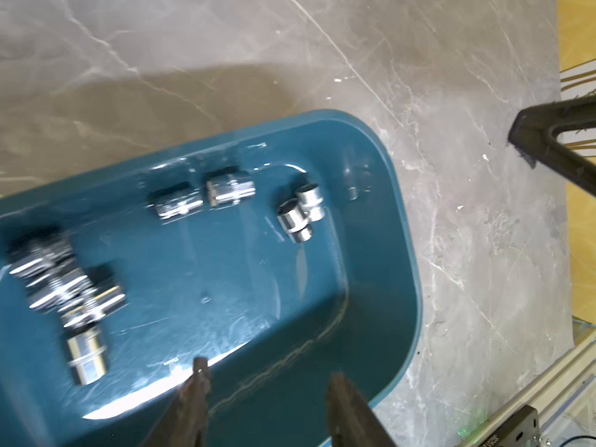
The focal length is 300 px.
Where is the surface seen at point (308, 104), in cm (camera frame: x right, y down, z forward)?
(0.6, -8.5, 22.9)

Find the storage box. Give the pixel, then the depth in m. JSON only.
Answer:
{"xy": [407, 288], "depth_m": 0.203}

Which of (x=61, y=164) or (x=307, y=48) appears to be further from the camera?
(x=307, y=48)

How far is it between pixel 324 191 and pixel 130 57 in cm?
15.1

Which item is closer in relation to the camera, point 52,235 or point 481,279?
point 52,235

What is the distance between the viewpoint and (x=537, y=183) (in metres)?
0.41

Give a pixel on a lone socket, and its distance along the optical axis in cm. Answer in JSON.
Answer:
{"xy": [88, 354], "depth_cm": 14.2}

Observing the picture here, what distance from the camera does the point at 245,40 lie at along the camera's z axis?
0.659 ft

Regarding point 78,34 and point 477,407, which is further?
point 477,407

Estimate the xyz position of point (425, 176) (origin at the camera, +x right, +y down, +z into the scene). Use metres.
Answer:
(0.118, -0.042, 0.299)

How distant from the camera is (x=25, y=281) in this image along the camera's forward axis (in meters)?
0.13

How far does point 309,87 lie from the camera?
0.23m

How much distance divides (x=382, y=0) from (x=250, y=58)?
0.466 ft

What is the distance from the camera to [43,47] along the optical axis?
0.14 m

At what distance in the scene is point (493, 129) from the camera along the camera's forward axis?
35.6 cm

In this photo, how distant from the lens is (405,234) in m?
0.19

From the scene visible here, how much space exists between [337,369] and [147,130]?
0.19 meters

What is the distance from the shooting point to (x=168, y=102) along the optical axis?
6.91 inches

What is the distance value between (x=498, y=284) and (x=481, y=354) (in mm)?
76
